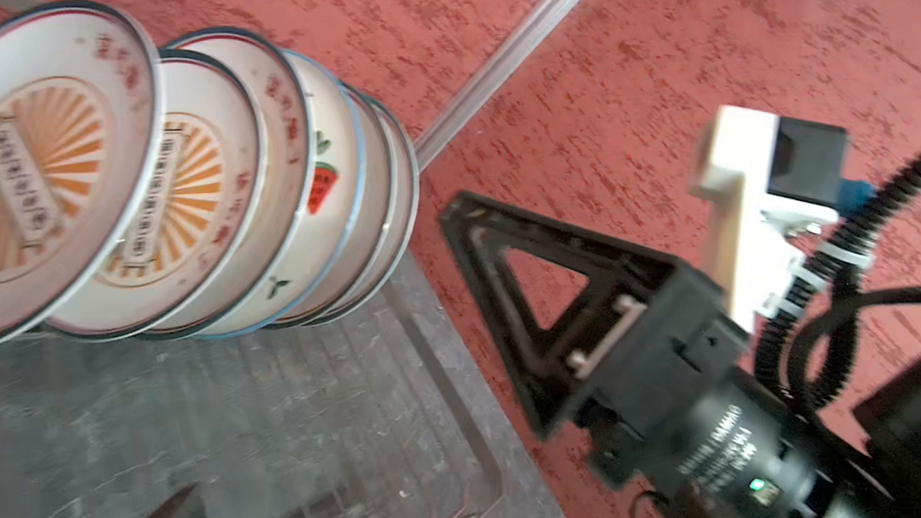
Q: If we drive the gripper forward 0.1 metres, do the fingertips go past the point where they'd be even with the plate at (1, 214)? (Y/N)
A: N.
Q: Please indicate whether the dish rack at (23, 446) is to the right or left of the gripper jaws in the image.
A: left
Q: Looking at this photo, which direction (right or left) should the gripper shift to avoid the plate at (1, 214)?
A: right
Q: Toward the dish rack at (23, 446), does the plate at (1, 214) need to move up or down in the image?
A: down
